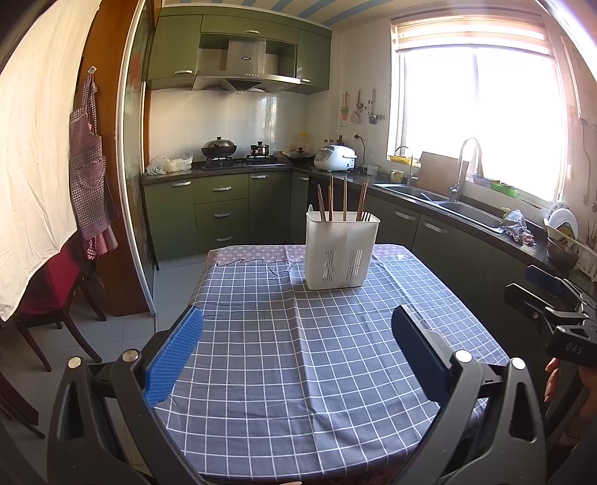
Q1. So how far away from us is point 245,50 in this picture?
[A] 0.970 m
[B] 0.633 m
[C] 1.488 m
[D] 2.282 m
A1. C

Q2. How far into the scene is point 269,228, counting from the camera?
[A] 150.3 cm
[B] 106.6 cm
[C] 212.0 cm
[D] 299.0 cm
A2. C

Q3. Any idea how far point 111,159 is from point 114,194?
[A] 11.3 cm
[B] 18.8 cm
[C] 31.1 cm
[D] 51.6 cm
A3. B

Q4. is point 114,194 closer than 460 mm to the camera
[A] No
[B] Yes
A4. A

